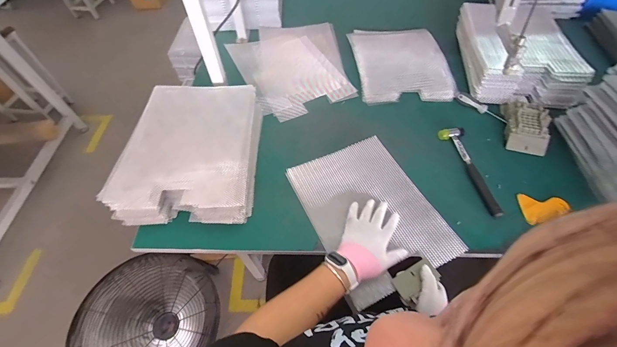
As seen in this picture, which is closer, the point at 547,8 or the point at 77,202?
the point at 547,8

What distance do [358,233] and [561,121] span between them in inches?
22.54

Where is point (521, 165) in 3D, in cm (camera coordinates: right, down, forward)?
(49.8, -1.8, 66.4)

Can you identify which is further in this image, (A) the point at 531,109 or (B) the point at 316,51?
(B) the point at 316,51

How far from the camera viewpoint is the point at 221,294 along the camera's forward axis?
3.849 feet

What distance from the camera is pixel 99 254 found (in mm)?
1657

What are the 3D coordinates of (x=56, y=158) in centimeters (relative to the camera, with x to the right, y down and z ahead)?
(-134.8, -8.1, 152.1)

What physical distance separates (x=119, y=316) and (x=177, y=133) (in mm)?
601

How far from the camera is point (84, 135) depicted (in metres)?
1.686

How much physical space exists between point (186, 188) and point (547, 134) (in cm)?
82.1

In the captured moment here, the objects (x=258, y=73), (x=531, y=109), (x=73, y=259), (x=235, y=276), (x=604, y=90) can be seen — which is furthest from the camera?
(x=73, y=259)

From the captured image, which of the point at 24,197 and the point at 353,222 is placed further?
the point at 24,197

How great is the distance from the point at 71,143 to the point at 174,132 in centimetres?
143.8

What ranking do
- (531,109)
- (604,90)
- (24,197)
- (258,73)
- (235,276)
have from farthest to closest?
1. (24,197)
2. (235,276)
3. (258,73)
4. (531,109)
5. (604,90)

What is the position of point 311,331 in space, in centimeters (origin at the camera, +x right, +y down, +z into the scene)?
(0.4, 20.4, 36.7)

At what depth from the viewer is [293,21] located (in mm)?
1416

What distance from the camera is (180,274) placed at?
100.3 cm

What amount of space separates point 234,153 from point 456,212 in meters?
0.490

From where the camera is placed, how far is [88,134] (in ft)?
5.590

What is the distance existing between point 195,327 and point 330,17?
4.678 feet

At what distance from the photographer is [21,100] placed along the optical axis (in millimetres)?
1651

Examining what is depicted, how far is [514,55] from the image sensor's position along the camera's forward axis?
1.232 feet

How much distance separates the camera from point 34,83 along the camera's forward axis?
4.709 feet
